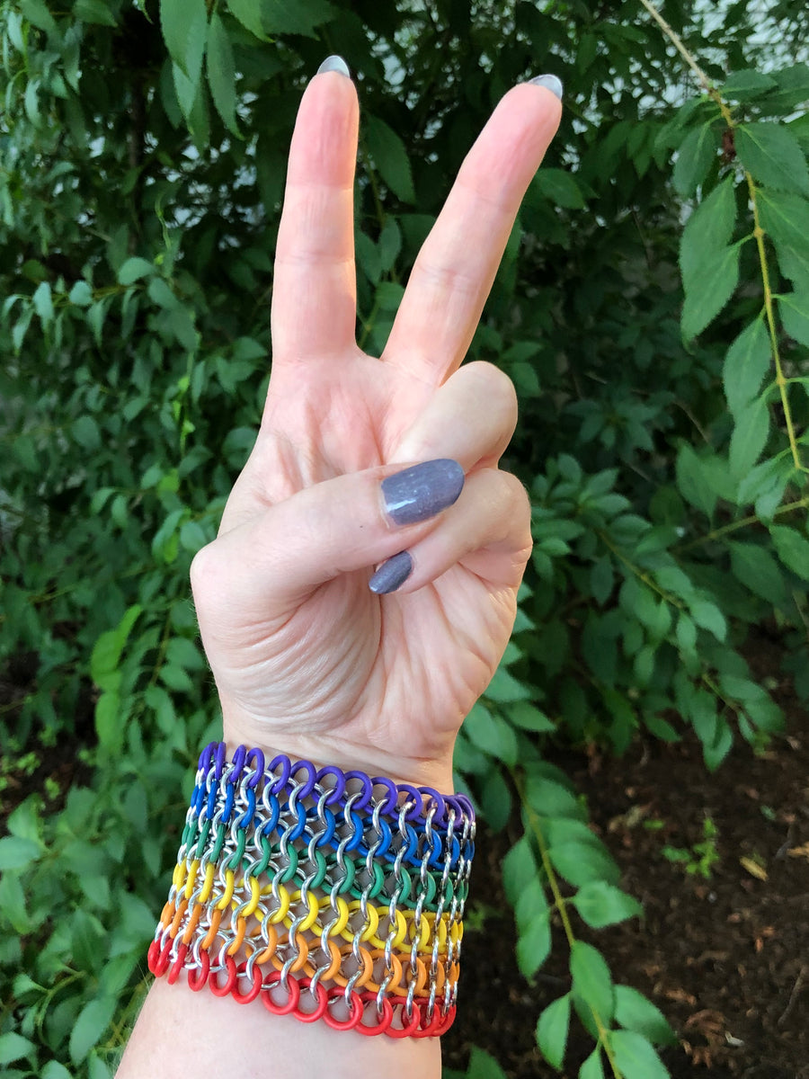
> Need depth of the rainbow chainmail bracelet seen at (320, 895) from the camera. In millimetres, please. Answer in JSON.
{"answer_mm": 208}
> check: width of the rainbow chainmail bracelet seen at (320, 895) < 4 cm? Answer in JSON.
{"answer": false}
